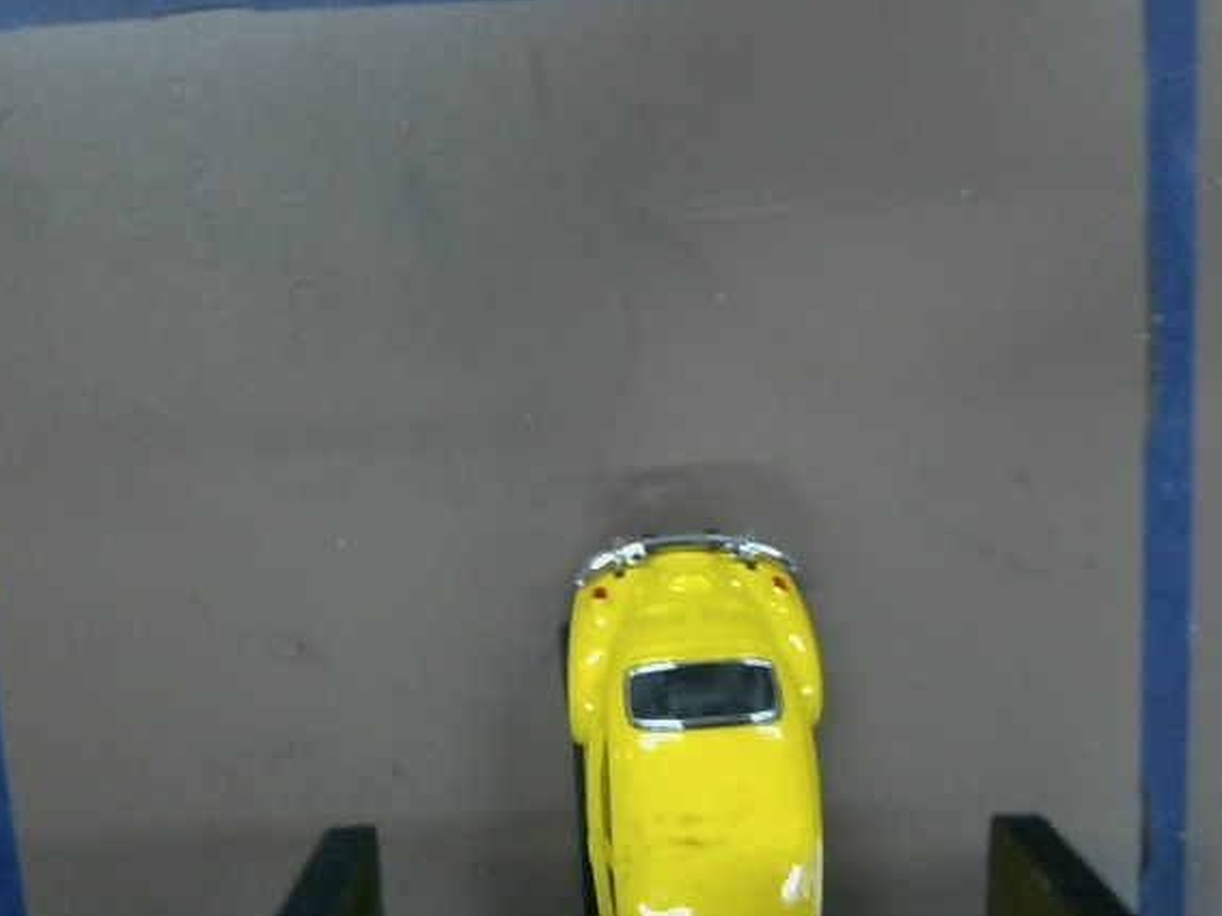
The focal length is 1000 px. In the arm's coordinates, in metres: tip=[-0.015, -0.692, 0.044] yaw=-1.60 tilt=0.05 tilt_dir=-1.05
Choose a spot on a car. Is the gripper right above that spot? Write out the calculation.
Car: at (697, 830)
Going straight down, the gripper lands at: (675, 836)
Gap right in the picture ≈ 0.004 m
Gap up in the picture ≈ 0.001 m
Picture right, in the arm's axes = (cos(yaw), sin(yaw)) = (cos(-1.60), sin(-1.60)) = (-0.029, -1.000)
Picture up, in the arm's axes = (-sin(yaw), cos(yaw)) = (1.000, -0.029)
Move = gap right × picture right + gap up × picture up = 0.004 × (-0.029, -1.000) + 0.001 × (1.000, -0.029) = (0.001, -0.004) m
New position = tip + move = (-0.015, -0.692) + (0.001, -0.004) = (-0.014, -0.696) m
Length of the move = √(0.001² + (-0.004)²) = 0.004 m
Lined up (within 0.02 m)? 0.004 < 0.02, so yes
